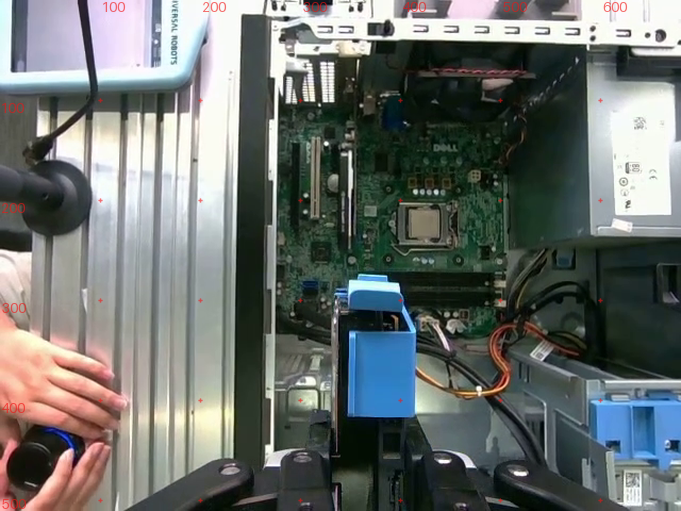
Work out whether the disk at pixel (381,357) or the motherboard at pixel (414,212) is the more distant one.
motherboard
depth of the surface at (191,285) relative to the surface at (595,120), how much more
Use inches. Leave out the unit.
5.8
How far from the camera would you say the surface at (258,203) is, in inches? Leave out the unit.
11.4
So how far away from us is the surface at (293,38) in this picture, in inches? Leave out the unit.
12.5
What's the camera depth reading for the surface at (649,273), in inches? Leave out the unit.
14.9
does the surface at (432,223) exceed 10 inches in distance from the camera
Yep
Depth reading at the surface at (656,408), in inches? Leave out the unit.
11.4
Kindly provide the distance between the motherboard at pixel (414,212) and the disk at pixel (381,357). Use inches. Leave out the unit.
13.4
